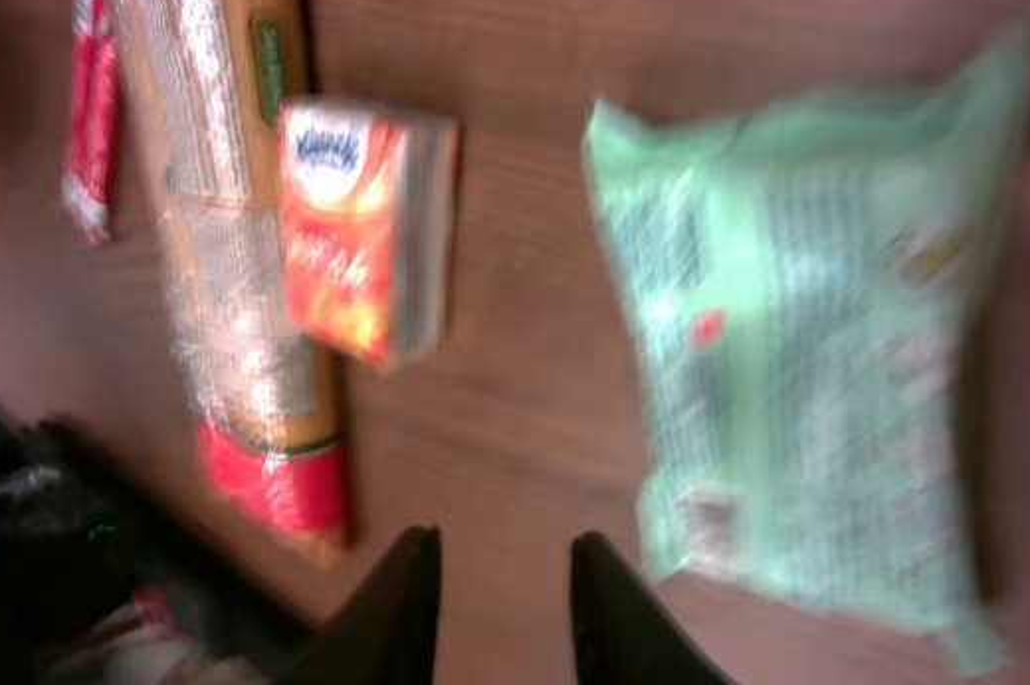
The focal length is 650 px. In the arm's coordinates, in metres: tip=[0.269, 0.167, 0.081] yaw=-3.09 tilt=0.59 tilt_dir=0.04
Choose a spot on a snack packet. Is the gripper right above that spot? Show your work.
Snack packet: at (803, 216)
Going straight down, the gripper lands at: (688, 364)
Offset right in the picture: about 0.019 m
Offset up in the picture: about 0.039 m
Picture right, in the arm's axes = (cos(yaw), sin(yaw)) = (cos(-3.09), sin(-3.09)) = (-0.999, -0.052)
Picture up, in the arm's axes = (-sin(yaw), cos(yaw)) = (0.052, -0.999)
Move = offset right * picture right + offset up * picture up = 0.019 * (-0.999, -0.052) + 0.039 * (0.052, -0.999) = (-0.017, -0.040) m
Target = tip + move = (0.269, 0.167) + (-0.017, -0.040) = (0.252, 0.127) m
Length of the move = sqrt((-0.017)^2 + (-0.040)^2) = 0.043 m
Lined up (within 0.02 m)? 0.043 >= 0.02, so no
